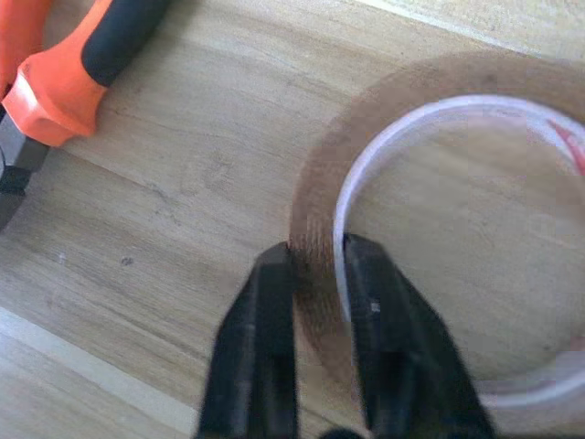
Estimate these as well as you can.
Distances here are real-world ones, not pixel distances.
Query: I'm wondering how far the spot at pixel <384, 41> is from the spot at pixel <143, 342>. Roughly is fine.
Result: Somewhere around 12 cm.
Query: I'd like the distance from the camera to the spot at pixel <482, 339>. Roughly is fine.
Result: Roughly 10 cm from the viewpoint.
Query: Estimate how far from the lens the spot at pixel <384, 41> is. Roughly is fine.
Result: It's about 11 cm away.
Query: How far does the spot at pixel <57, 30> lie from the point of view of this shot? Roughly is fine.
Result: Roughly 12 cm.
